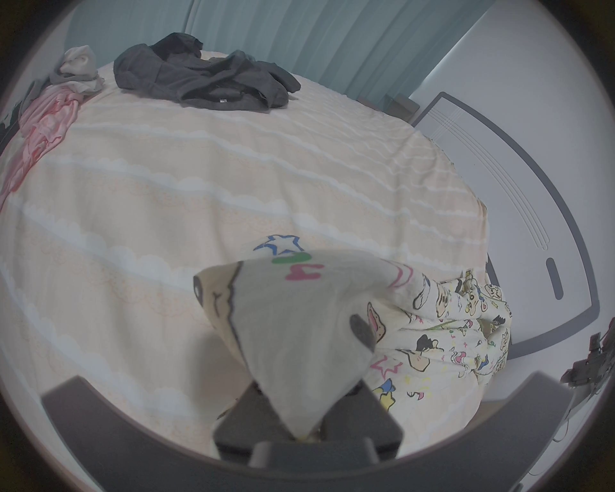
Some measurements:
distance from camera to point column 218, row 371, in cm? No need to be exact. I'd say 8 cm.
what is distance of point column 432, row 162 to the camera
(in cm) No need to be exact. About 42 cm.
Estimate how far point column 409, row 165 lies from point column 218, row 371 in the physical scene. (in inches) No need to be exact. They're about 23 in apart.
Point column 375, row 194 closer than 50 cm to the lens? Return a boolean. True
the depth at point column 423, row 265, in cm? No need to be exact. It's about 21 cm away.
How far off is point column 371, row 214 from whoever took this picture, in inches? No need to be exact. 8 in from the camera.
